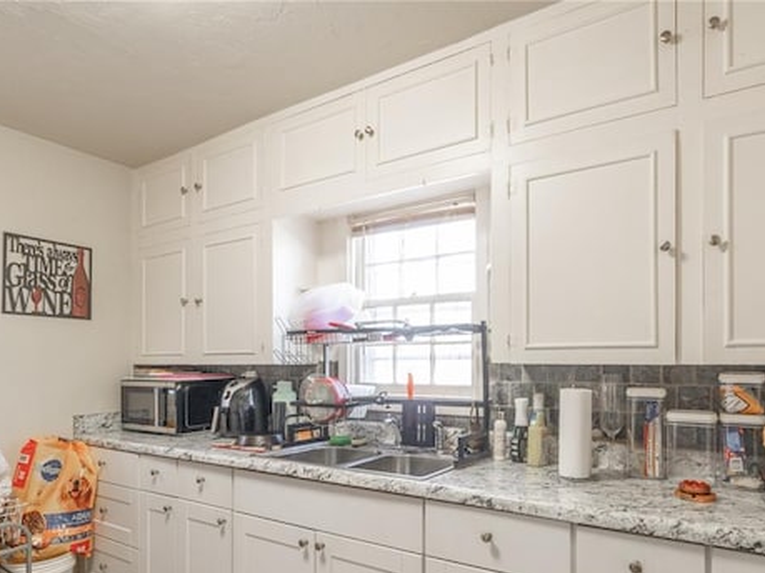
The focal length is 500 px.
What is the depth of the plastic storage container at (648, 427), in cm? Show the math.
Endpoints: (646, 386), (646, 478)
Real size ≈ 30.0 cm
Size in the image = 478 - 386 = 92 px
Distance = focal length × real size / size in the image = 500 × 30.0 / 92 = 163.0 cm
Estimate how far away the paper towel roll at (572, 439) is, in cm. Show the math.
Endpoints: (575, 387), (575, 480)
Real size ≈ 29.3 cm
Size in the image = 480 - 387 = 93 px
Distance = focal length × real size / size in the image = 500 × 29.3 / 93 = 157.5 cm
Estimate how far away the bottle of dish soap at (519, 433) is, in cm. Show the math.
Endpoints: (522, 396), (517, 462)
Real size ≈ 24.4 cm
Size in the image = √((522 - 517)² + (462 - 396)²) = 66 px
Distance = focal length × real size / size in the image = 500 × 24.4 / 66 = 184.8 cm
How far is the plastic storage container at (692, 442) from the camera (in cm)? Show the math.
Endpoints: (692, 409), (692, 479)
Real size ≈ 22.7 cm
Size in the image = 479 - 409 = 70 px
Distance = focal length × real size / size in the image = 500 × 22.7 / 70 = 162.1 cm
